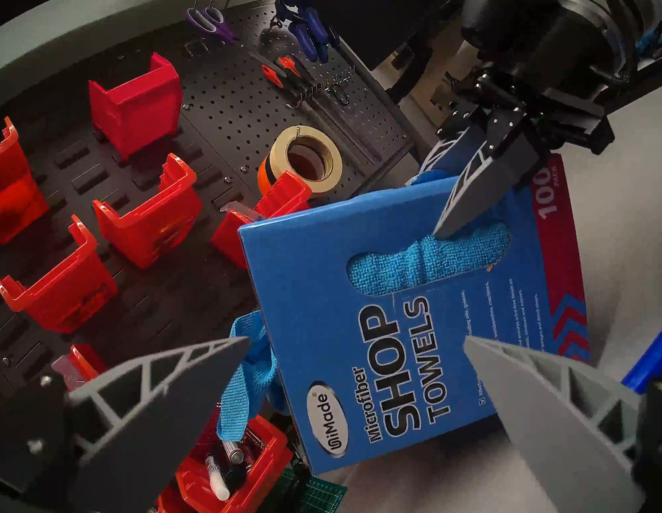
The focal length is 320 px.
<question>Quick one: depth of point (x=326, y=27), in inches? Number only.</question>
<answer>24.5</answer>
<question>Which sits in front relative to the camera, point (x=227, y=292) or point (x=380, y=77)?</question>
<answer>point (x=227, y=292)</answer>
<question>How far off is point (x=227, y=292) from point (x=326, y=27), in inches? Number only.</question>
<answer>22.2</answer>
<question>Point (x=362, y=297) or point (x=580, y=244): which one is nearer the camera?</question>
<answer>point (x=362, y=297)</answer>
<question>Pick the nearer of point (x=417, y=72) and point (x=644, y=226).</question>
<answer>point (x=644, y=226)</answer>
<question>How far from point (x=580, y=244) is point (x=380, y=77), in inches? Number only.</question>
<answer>30.1</answer>
